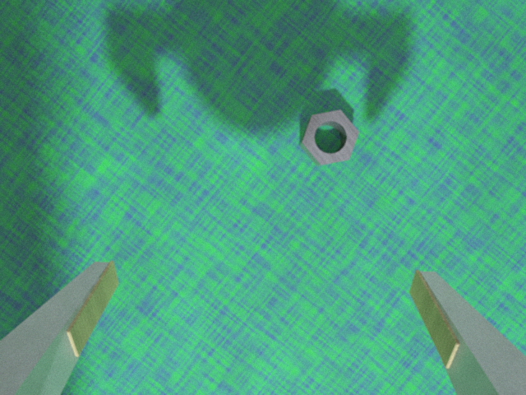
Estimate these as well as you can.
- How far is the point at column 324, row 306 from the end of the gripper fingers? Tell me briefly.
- approx 0.087m
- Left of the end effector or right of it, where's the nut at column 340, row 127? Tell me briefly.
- The nut at column 340, row 127? right.
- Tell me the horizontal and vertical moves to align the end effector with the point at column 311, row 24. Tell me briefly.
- Approximately 0.023m to the right and 0.074m up.
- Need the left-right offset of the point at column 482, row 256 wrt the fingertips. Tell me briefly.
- 0.120m to the right.
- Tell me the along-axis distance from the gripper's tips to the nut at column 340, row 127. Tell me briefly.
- Estimated 0.083m.
